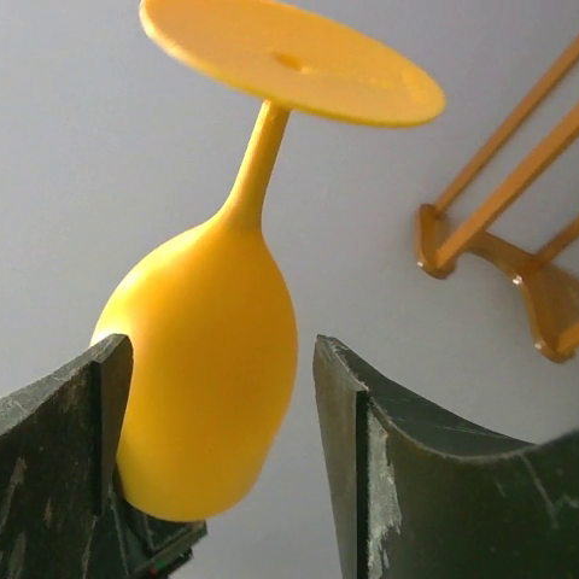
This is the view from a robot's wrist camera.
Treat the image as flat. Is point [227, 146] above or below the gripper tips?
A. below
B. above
B.
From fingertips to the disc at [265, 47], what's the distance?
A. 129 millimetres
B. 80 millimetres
B.
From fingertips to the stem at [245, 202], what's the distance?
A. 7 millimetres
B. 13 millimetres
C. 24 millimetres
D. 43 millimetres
D.
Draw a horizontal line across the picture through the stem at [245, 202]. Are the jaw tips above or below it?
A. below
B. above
A.
